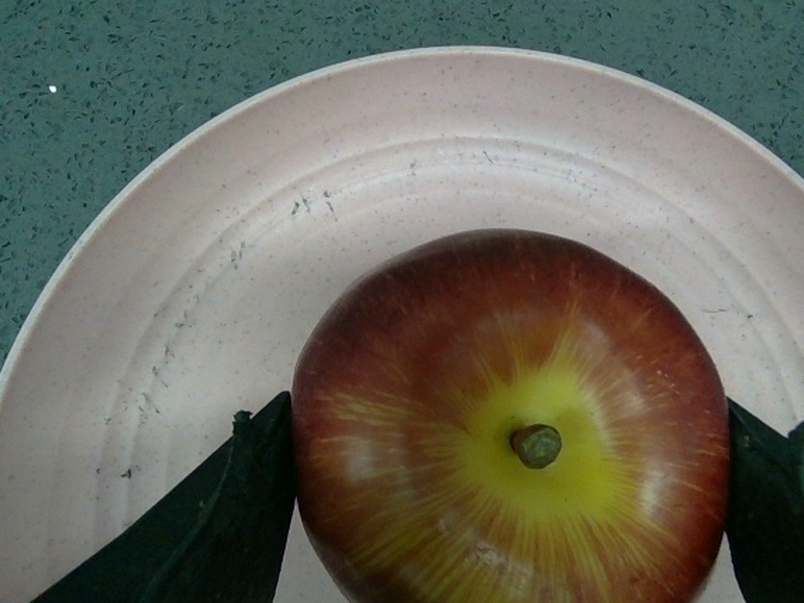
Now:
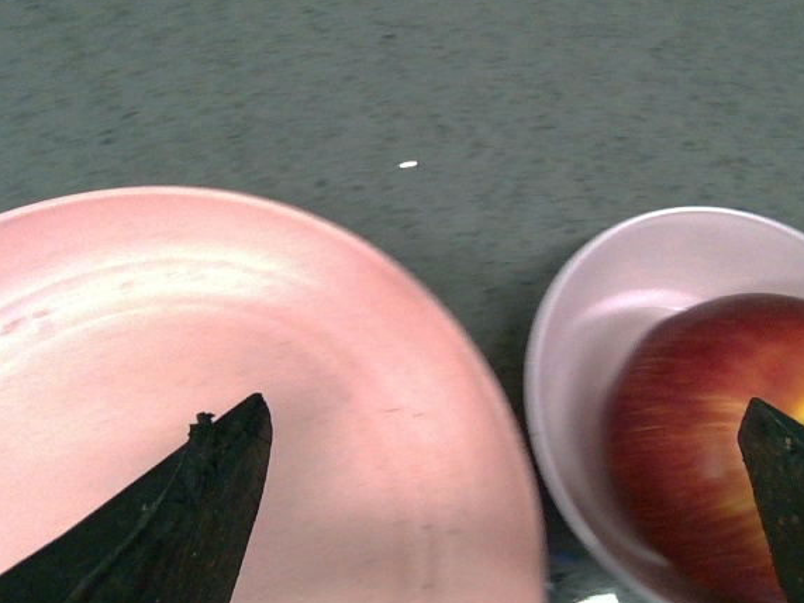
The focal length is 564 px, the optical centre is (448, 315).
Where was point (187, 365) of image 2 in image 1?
hidden
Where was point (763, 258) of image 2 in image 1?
out of view
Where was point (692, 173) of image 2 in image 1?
out of view
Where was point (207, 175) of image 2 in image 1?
hidden
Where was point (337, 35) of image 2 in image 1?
out of view
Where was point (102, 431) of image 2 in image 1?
hidden
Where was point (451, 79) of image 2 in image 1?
out of view
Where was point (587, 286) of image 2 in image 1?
out of view
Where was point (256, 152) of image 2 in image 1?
[523, 31]
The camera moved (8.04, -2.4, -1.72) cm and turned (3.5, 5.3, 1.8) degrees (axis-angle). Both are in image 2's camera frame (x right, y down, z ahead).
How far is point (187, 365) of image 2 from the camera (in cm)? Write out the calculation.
Same point in image 1: hidden, so can't triangulate
Depth ≈ 18.2 cm
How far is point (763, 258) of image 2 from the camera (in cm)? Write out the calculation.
Same point in image 1: out of view, so can't triangulate
Depth ≈ 19.1 cm
